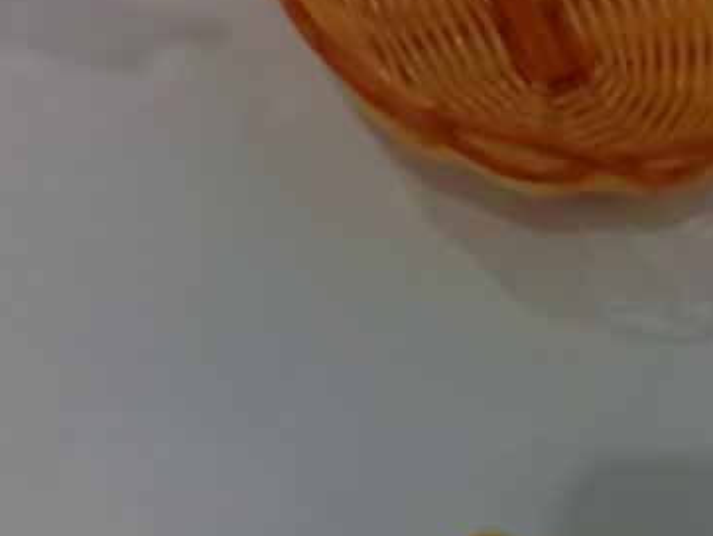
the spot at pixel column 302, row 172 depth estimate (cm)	27.3
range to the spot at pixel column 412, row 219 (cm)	26.5
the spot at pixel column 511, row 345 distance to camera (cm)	24.8
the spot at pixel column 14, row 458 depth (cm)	24.6
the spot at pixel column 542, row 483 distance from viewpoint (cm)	23.3
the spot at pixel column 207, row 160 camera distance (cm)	27.7
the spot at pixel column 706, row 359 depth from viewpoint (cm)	24.2
